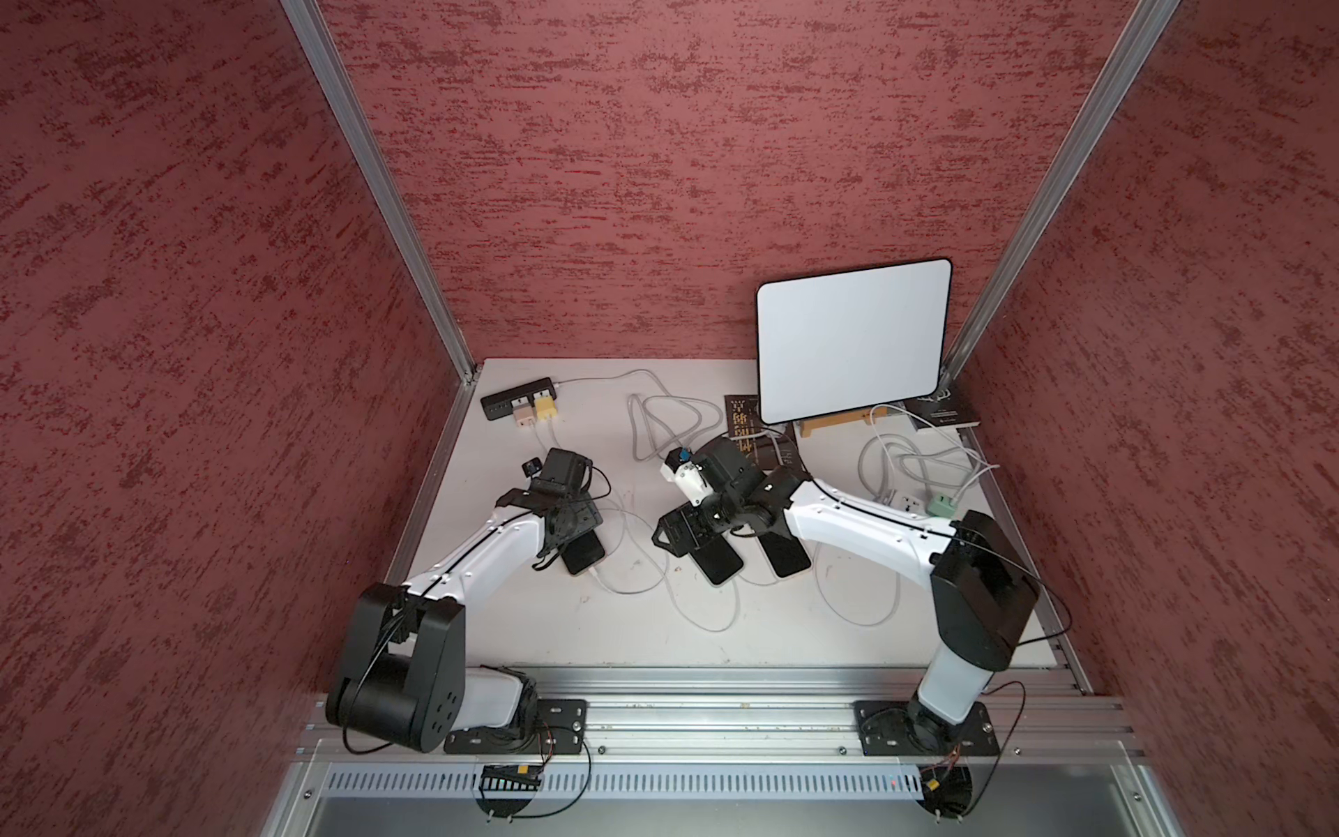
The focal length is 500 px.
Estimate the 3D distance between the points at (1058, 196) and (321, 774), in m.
1.510
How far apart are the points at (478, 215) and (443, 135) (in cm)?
14.4
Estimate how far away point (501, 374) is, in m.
1.221
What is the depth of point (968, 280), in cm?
108.1
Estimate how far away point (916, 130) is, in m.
0.846
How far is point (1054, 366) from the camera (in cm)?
92.8
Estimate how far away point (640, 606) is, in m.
0.874
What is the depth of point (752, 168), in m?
0.894
